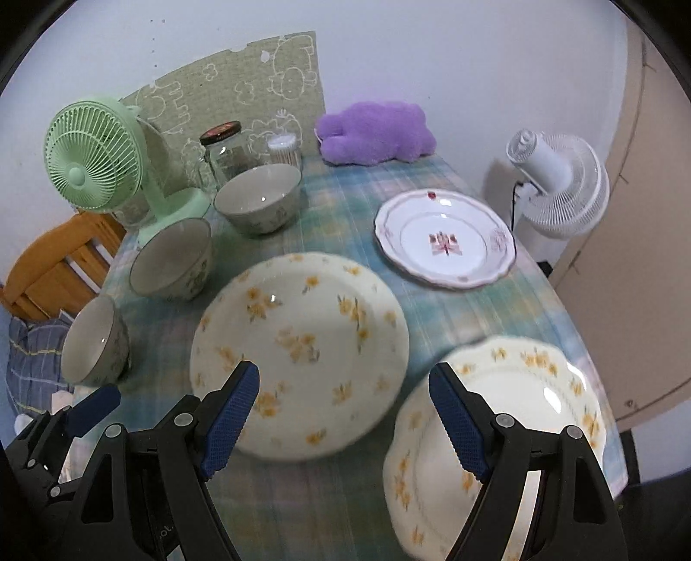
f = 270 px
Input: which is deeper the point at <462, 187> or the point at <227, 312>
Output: the point at <462, 187>
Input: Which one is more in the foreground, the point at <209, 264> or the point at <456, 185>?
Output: the point at <209, 264>
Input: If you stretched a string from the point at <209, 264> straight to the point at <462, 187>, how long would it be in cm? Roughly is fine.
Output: 40 cm
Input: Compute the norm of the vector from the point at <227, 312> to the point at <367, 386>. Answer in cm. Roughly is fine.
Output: 16 cm
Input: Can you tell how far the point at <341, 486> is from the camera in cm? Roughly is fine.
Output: 18 cm
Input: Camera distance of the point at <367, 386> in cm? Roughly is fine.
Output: 20 cm
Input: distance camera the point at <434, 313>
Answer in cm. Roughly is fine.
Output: 26 cm
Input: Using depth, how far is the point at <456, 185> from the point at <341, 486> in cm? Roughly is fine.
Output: 45 cm
